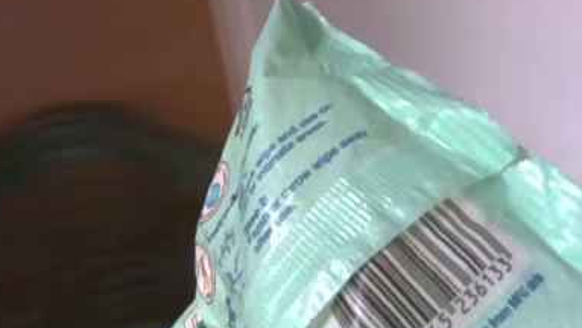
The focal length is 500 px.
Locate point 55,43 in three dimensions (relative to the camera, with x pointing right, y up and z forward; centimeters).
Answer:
(-21.5, 11.0, 47.4)

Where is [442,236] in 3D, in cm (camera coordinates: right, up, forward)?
(2.3, -1.1, 7.4)

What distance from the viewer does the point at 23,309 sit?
0.43 metres

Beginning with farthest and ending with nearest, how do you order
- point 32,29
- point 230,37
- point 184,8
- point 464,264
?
point 230,37 → point 184,8 → point 32,29 → point 464,264

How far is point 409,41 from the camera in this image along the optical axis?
55.9 cm

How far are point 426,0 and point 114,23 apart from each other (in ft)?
1.06

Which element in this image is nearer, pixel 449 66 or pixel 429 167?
pixel 429 167

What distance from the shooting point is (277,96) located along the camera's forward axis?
91mm

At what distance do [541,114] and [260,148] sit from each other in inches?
19.61

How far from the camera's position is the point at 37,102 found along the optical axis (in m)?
0.46

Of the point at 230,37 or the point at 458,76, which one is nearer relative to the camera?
the point at 458,76

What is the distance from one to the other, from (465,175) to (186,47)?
583 millimetres

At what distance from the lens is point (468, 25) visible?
1.664ft

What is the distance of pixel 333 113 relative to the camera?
8.7 centimetres

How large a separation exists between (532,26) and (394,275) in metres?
0.48

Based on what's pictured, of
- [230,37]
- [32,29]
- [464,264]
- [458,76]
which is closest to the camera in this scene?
[464,264]

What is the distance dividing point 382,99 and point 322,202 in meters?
0.02

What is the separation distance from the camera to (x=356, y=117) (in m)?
0.09

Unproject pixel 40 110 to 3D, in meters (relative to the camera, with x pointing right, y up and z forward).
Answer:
(-0.227, 0.048, 0.465)

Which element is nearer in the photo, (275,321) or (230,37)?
(275,321)

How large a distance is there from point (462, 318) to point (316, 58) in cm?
5.3

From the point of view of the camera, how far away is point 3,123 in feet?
1.45

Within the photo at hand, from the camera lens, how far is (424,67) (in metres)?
0.56
